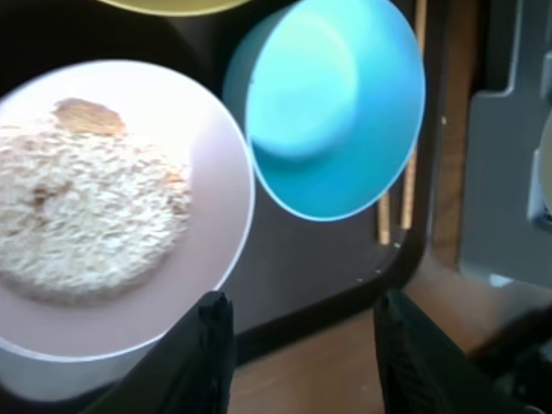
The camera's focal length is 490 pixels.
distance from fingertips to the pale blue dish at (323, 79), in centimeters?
The pale blue dish at (323, 79) is 21.3 centimeters away.
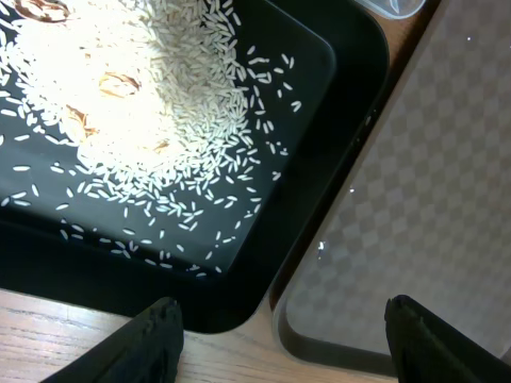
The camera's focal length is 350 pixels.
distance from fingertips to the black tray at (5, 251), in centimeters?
The black tray at (5, 251) is 15.6 centimeters away.
